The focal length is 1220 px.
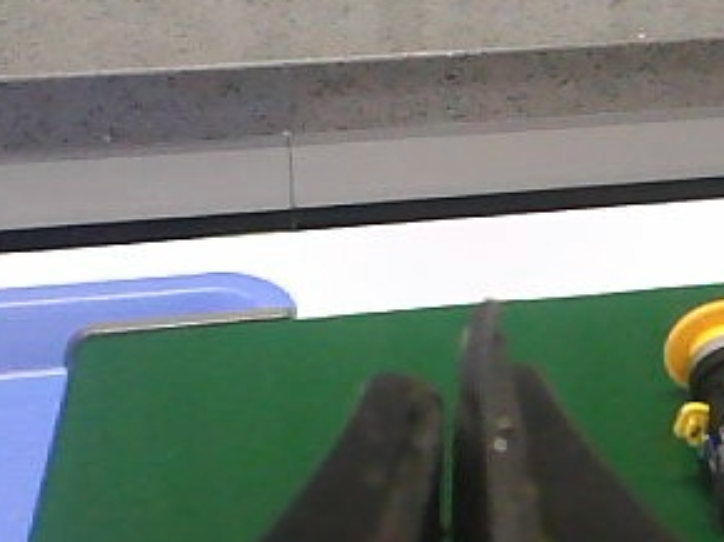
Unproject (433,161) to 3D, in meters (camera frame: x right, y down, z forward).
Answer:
(0.036, -0.056, 0.616)

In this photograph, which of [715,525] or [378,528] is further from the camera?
[715,525]

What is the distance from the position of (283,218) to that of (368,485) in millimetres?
548

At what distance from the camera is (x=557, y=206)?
0.638 m

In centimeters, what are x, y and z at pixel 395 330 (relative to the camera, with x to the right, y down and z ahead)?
(1.2, 2.1, 43.9)

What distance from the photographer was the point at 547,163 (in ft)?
2.036

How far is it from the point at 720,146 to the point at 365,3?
199 millimetres

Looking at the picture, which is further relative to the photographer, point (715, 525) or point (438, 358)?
point (438, 358)

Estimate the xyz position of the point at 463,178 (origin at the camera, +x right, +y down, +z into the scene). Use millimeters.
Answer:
(52, -47, 625)

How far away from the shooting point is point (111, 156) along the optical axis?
604mm

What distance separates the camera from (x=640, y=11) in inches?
24.00

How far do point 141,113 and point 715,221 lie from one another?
11.45 inches

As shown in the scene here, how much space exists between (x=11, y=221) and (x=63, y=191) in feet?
0.107

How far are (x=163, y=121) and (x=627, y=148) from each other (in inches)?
9.16

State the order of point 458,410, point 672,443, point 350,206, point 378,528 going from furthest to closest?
point 350,206, point 672,443, point 458,410, point 378,528

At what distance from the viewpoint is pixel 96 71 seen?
1.887 feet

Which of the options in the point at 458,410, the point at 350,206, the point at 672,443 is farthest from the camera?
the point at 350,206

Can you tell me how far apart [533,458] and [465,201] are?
54.5cm

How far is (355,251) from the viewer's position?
2.011 ft

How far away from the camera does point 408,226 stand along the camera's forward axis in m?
0.629

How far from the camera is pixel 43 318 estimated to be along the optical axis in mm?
534

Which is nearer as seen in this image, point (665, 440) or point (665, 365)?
point (665, 440)

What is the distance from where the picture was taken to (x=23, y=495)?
47.8 cm
